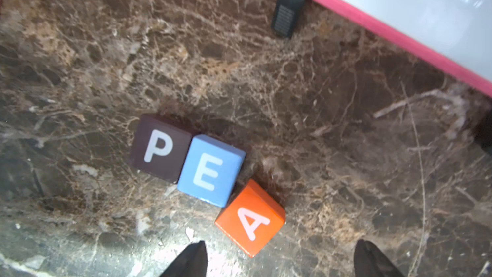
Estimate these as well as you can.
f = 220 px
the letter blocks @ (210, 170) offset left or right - Left by 3.8 cm.
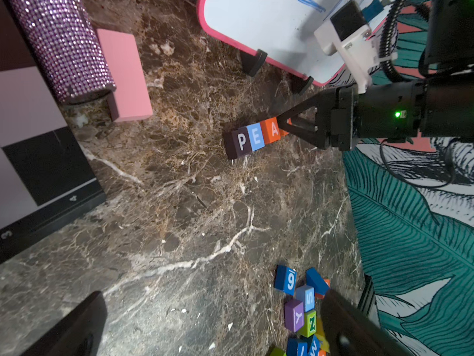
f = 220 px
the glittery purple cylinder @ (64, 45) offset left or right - Left by 8.4 cm.
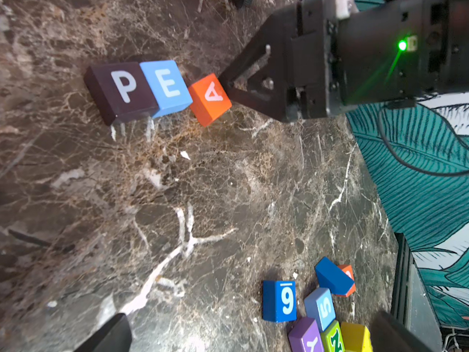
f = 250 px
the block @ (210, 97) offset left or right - Left by 3.0 cm.
